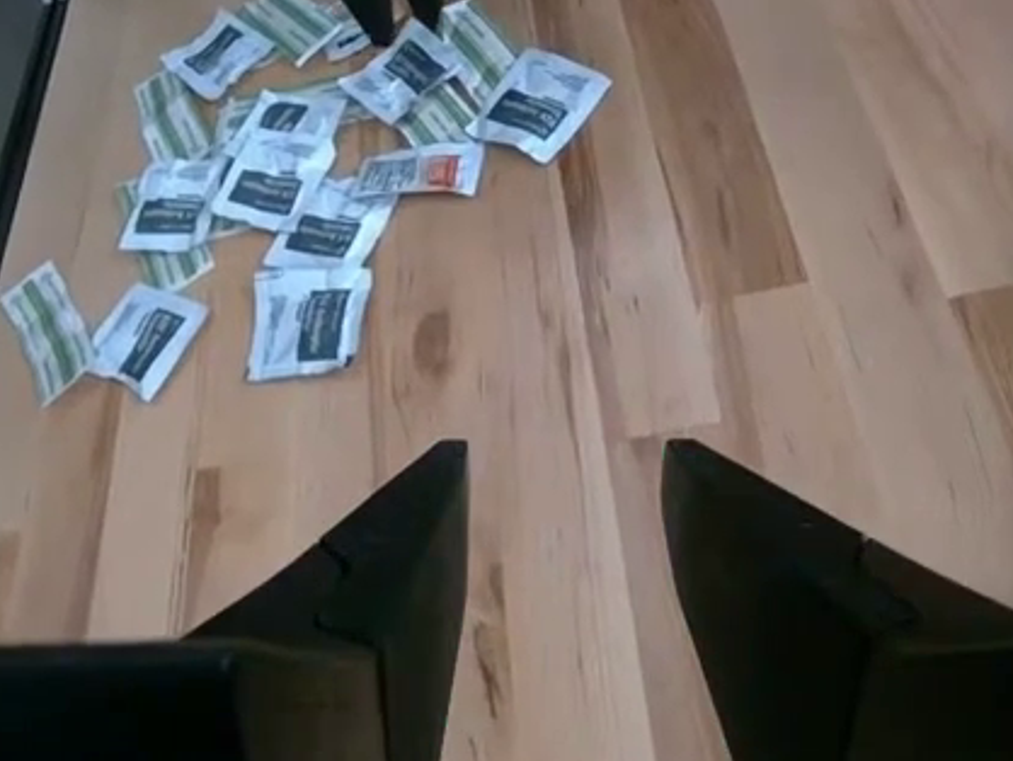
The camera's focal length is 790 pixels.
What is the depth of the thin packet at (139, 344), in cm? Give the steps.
Physical size ≈ 4.7 cm
Endpoints: (118, 379), (170, 295)
Size in pixels = √((170 − 118)² + (379 − 295)²) = 99 px
Distance from the camera = focal length × physical size / size in pixels = 790 × 4.7 / 99 = 37.5 cm
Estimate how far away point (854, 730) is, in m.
0.059
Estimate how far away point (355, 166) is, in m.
0.392
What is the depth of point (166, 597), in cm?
31.4
